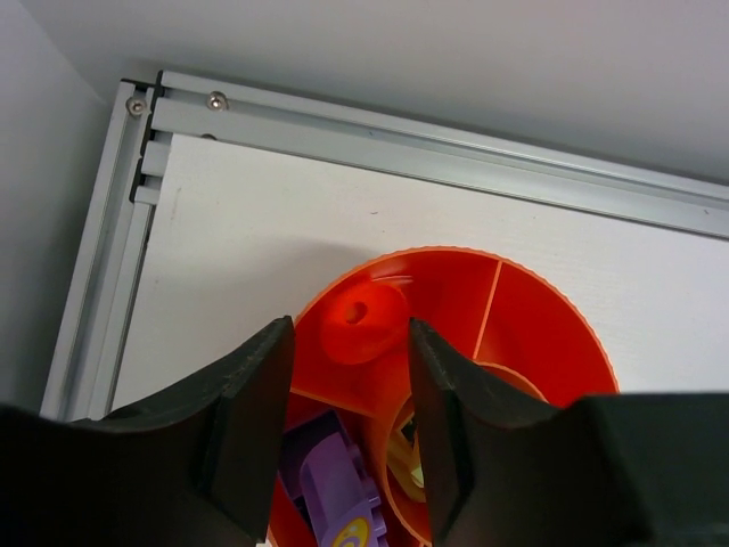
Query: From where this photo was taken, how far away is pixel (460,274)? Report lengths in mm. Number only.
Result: 196
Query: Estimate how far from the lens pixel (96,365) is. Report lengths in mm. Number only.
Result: 255
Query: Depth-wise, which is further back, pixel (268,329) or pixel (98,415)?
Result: pixel (98,415)
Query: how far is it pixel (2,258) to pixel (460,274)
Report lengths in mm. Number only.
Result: 269
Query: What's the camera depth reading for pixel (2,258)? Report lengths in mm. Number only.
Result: 265
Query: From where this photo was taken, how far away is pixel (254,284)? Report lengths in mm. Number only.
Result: 258
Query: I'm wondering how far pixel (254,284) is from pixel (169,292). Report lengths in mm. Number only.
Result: 47
